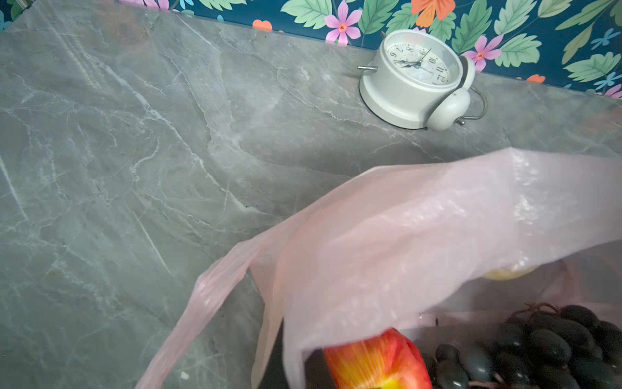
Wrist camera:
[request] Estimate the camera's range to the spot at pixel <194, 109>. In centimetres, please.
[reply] 25.0 centimetres
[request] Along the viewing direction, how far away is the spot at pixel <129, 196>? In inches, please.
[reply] 7.8 inches
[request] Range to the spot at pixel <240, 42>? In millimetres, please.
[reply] 313 millimetres
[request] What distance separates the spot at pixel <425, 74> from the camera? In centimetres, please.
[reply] 26.4 centimetres
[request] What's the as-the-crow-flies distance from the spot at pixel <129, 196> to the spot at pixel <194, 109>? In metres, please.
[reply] 0.112 metres
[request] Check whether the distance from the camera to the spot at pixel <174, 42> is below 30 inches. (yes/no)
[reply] yes
